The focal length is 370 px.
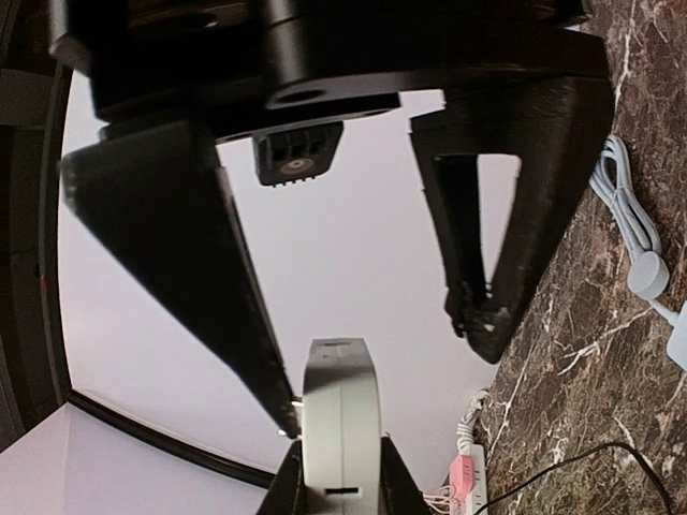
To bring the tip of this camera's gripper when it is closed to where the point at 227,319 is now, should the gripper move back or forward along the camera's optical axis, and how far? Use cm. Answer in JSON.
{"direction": "back", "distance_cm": 3.6}

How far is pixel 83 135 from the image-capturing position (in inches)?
23.56

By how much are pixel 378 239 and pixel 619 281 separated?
35.6cm

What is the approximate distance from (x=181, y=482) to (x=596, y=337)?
0.795m

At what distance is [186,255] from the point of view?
1.83 inches

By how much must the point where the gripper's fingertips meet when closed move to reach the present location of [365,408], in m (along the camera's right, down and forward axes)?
(0.004, -0.023, -0.020)

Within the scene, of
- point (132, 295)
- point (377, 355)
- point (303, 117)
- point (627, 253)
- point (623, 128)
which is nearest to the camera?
point (303, 117)

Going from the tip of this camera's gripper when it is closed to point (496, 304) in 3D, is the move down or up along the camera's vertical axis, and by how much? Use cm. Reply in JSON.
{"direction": "up", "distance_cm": 4.2}

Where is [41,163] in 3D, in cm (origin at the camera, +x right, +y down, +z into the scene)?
(-185.8, -60.3, 176.9)

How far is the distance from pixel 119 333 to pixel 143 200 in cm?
80.0

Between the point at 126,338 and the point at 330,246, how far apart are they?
1.605 ft

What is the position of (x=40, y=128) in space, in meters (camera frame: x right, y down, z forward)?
(-1.856, -0.823, 1.707)

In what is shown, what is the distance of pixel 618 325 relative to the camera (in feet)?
0.893

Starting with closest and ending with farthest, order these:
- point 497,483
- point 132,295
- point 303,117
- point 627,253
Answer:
1. point 303,117
2. point 627,253
3. point 497,483
4. point 132,295

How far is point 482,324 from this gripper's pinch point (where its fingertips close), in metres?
0.054

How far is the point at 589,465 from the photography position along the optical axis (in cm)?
24.7

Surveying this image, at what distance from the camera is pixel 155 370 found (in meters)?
0.696

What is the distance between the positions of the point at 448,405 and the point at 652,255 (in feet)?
1.586

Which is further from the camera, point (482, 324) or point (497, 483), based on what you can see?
point (497, 483)

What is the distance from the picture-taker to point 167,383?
0.699m

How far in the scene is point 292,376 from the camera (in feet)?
2.128

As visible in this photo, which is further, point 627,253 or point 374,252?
point 374,252

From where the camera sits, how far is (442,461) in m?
0.644

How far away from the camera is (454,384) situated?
601mm

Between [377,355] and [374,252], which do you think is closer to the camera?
[374,252]

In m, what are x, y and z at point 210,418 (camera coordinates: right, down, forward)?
(-0.262, 0.341, 0.703)

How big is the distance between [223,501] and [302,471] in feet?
2.487
